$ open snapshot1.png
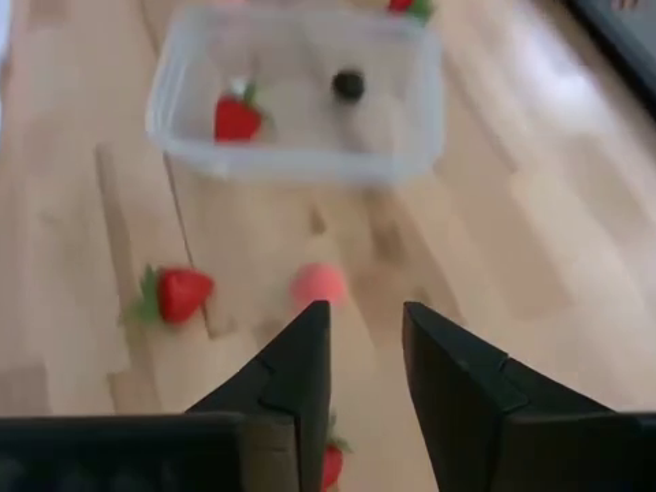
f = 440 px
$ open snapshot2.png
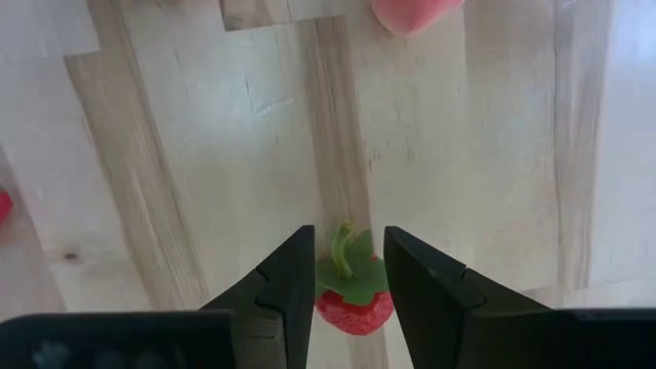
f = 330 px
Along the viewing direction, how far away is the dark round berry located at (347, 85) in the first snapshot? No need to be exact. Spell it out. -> twelve inches
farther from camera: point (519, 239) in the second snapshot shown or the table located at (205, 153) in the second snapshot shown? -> point (519, 239) in the second snapshot shown
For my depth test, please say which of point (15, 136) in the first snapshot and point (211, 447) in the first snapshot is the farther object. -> point (15, 136) in the first snapshot
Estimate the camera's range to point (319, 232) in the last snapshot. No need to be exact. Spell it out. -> six inches
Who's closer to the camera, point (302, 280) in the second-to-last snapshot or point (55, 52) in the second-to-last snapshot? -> point (302, 280) in the second-to-last snapshot
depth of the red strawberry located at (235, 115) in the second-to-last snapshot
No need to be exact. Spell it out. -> eleven inches
